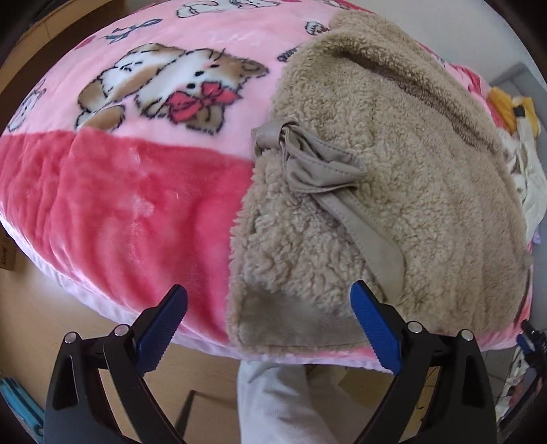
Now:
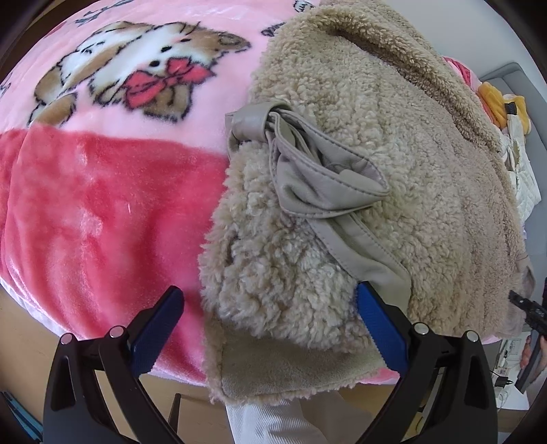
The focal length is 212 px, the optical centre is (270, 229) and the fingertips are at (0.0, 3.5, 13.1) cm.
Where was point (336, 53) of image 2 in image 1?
[339, 75]
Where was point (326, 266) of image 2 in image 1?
[325, 234]
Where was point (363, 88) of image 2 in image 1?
[359, 104]
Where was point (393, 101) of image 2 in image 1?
[386, 113]
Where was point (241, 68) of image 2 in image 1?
[262, 92]
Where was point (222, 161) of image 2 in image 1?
[249, 164]
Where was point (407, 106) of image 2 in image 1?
[400, 117]
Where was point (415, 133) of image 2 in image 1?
[405, 139]
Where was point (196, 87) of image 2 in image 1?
[227, 108]
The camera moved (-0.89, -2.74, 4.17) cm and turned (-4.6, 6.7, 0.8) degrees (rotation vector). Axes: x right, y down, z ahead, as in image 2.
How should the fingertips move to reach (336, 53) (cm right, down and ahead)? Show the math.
Same point in image 1: (339, 75)
Lens distortion: significant, but it mostly cancels in the depth
Corrected for the turn = (339, 75) rotated by (4.6, -6.7, -0.8) degrees = (314, 52)
Parallax in x = 314 − 336 = -22 px
Pixels from centre = 314 − 270 = 44 px
Depth = (focal length × move right − pixels from centre × move ahead) / parallax = (212 × (-0.89) − 44 × 4.17) / (-22) = (-188.68 − 183.48) / (-22) = -372.16 / (-22) = 16.9 cm
Right of the camera ≈ 7.5 cm
Down from the camera ≈ -20.1 cm
From the fingertips = (right, down, depth) − fingertips = (7.5, -20.1, 16.9) − (0.0, 3.5, 13.1) = (7.5, -23.6, 3.8) cm
Between the fingers? no
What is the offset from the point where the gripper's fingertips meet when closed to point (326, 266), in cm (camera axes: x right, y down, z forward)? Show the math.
Same point in image 1: (325, 234)
Lens distortion: small
Corrected for the turn = (325, 234) rotated by (4.6, -6.7, -0.8) degrees = (299, 216)
Parallax in y = 216 − 266 = -50 px
Pixels from centre = 216 − 229 = -13 px
Depth = (focal length × move down − pixels from centre × move ahead) / parallax = (212 × (-2.74) − (-13) × 4.17) / (-50) = (-580.88 − (-54.21)) / (-50) = -526.67 / (-50) = 10.5 cm
Right of the camera = (x − centre x) × depth / focal length = (326 − 270) × 10.5 / 212 = 2.8 cm
Down from the camera = (y − centre y) × depth / focal length = (266 − 229) × 10.5 / 212 = 1.8 cm
From the fingertips = (right, down, depth) − fingertips = (2.8, 1.8, 10.5) − (0.0, 3.5, 13.1) = (2.8, -1.7, -2.6) cm
Between the fingers? no
